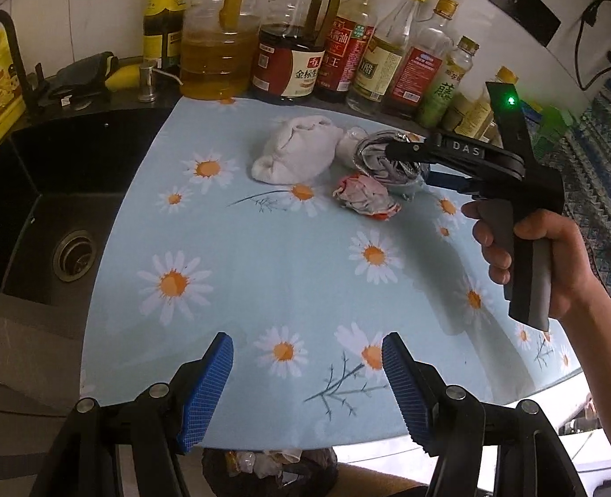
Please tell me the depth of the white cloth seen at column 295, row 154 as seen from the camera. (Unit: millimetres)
257mm
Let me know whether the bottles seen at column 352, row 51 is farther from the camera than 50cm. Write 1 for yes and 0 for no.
0
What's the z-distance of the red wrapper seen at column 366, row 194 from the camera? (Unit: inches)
10.0in
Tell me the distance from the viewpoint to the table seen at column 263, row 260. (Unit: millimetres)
231mm
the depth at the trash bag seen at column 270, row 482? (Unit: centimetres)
42.9cm
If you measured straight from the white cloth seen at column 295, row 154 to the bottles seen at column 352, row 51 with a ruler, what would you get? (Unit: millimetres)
225mm
